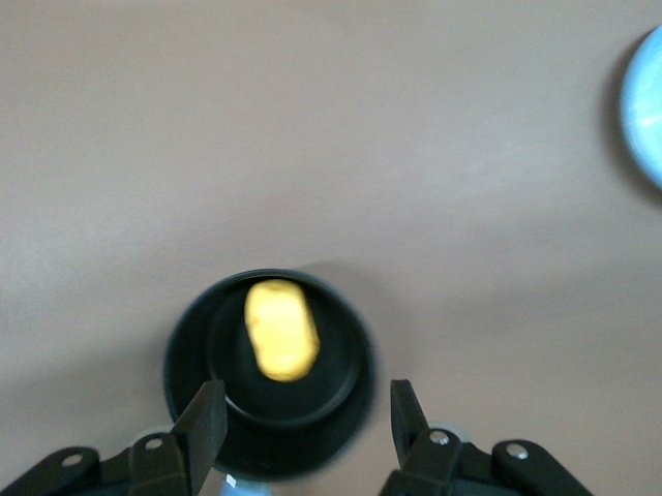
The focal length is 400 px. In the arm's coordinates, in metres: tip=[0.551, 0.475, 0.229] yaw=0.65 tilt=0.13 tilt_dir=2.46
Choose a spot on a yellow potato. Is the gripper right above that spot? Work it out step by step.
Yellow potato: at (281, 328)
Going straight down, the gripper lands at: (327, 313)
Offset right in the image ≈ -0.038 m
Offset up in the image ≈ -0.005 m
Image right, in the arm's axes = (cos(yaw), sin(yaw)) = (cos(0.65), sin(0.65)) = (0.796, 0.605)
Image up, in the arm's axes = (-sin(yaw), cos(yaw)) = (-0.605, 0.796)
Move = offset right * image right + offset up * image up = -0.038 * (0.796, 0.605) + (-0.005) * (-0.605, 0.796) = (-0.027, -0.027) m
Target = tip + move = (0.551, 0.475) + (-0.027, -0.027) = (0.524, 0.448) m
Distance to move = sqrt((-0.027)^2 + (-0.027)^2) = 0.038 m
Lined up (within 0.02 m)? 0.038 >= 0.02, so no
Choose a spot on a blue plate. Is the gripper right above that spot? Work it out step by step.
Blue plate: at (642, 85)
Going straight down, the gripper lands at: (327, 313)
Offset right in the image ≈ 0.305 m
Offset up in the image ≈ 0.216 m
Image right, in the arm's axes = (cos(yaw), sin(yaw)) = (cos(0.65), sin(0.65)) = (0.796, 0.605)
Image up, in the arm's axes = (-sin(yaw), cos(yaw)) = (-0.605, 0.796)
Move = offset right * image right + offset up * image up = 0.305 * (0.796, 0.605) + 0.216 * (-0.605, 0.796) = (0.112, 0.356) m
Target = tip + move = (0.551, 0.475) + (0.112, 0.356) = (0.663, 0.831) m
Distance to move = sqrt(0.112^2 + 0.356^2) = 0.373 m
Lined up (within 0.02 m)? 0.373 >= 0.02, so no
